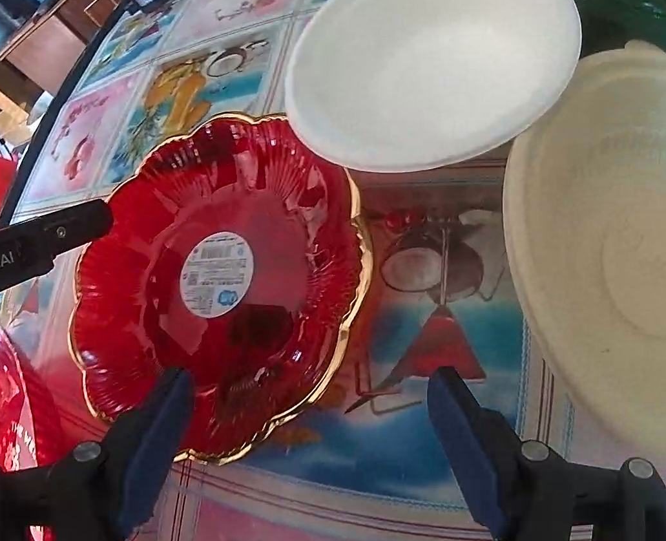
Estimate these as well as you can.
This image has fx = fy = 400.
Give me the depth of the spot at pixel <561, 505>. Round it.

I'd estimate 6 cm.

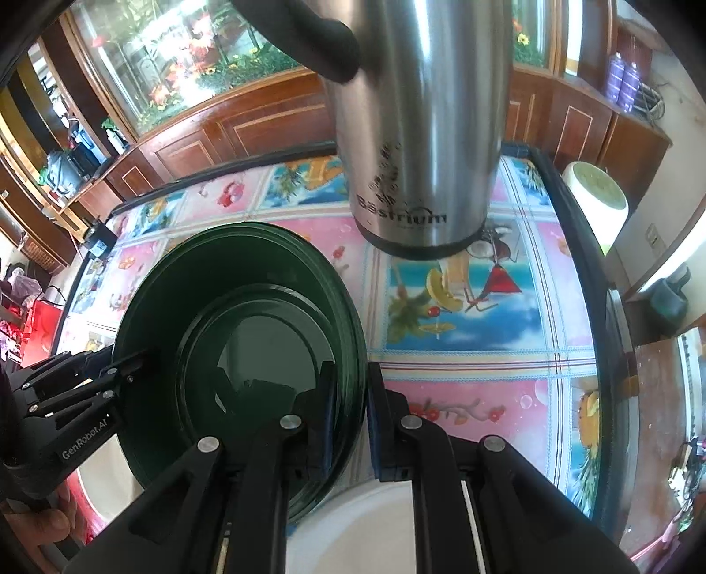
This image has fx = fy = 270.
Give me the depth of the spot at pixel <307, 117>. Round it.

I'd estimate 81 cm.

